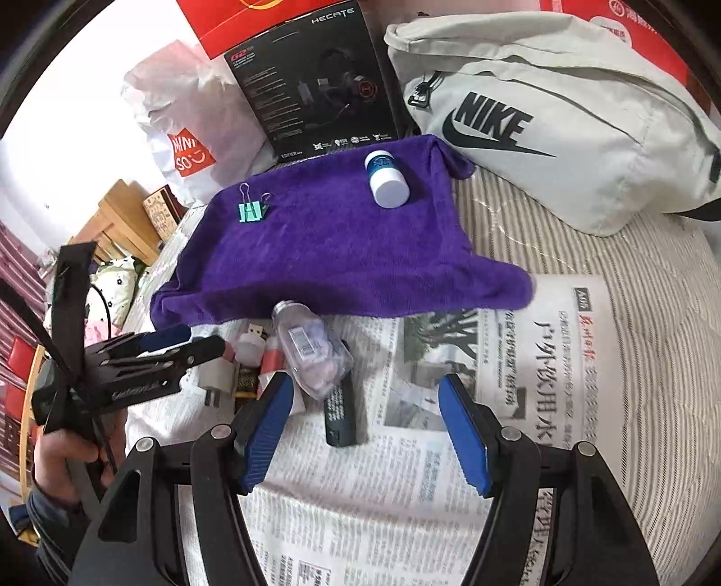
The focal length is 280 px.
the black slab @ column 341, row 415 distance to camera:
17.6 centimetres
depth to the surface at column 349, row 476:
16.0 centimetres
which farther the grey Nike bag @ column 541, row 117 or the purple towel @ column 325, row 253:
the purple towel
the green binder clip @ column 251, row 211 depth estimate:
33.3 centimetres
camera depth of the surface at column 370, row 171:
27.6 centimetres
